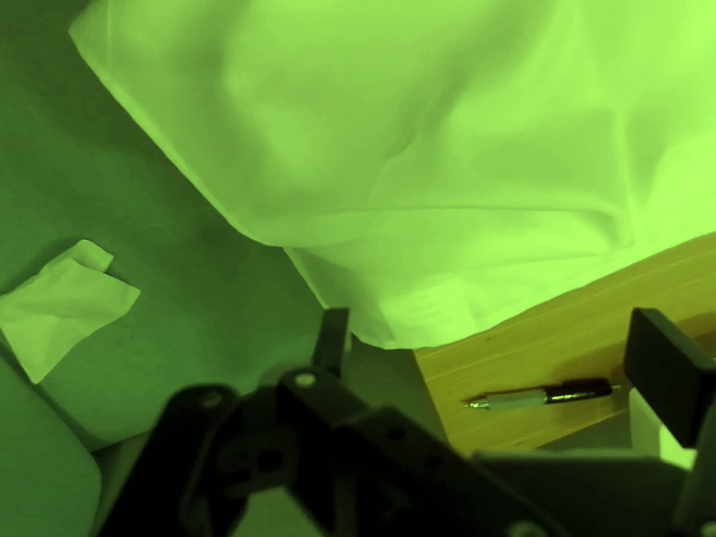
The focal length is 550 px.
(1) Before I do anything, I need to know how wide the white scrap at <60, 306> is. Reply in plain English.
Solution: The white scrap at <60, 306>: about 0.127 metres.
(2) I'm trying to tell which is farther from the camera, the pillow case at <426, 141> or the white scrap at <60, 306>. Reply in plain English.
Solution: Probably the white scrap.
